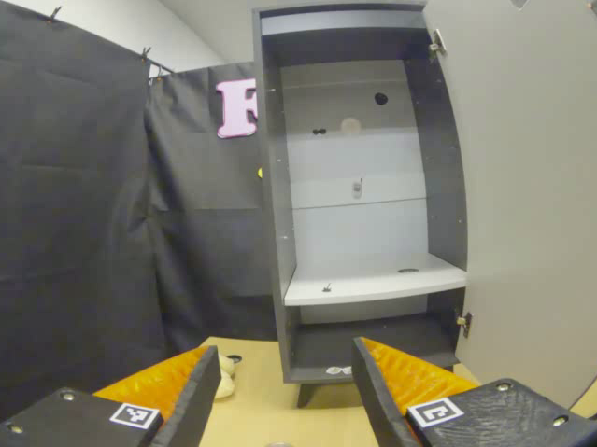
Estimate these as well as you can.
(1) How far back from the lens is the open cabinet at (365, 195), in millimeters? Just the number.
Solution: 749
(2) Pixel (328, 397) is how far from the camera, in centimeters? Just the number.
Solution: 61.2
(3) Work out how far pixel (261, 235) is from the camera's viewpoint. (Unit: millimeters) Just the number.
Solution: 1115
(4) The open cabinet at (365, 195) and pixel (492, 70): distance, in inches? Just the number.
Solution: 18.7
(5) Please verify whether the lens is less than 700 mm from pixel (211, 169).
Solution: No.
